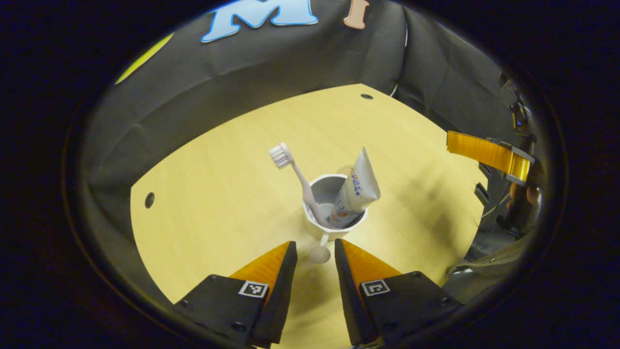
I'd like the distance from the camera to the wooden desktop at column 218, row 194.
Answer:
269mm
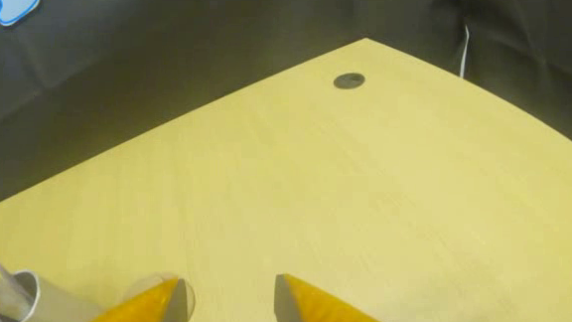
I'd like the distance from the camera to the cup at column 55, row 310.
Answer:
194mm
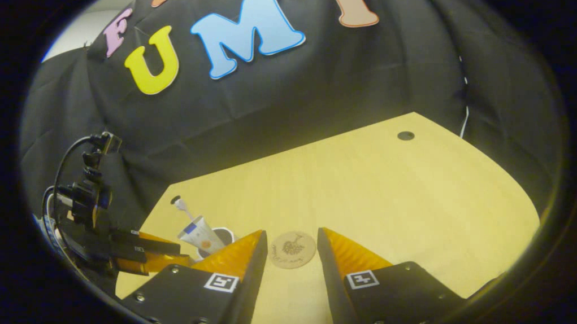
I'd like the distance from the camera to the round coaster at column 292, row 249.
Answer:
293mm
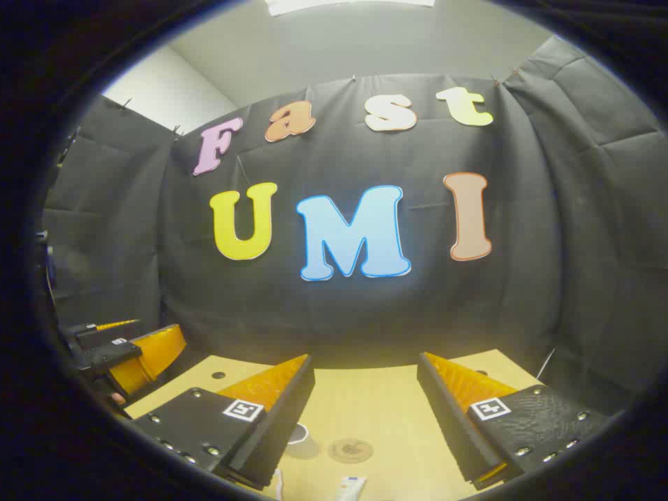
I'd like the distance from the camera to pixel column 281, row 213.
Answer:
792mm
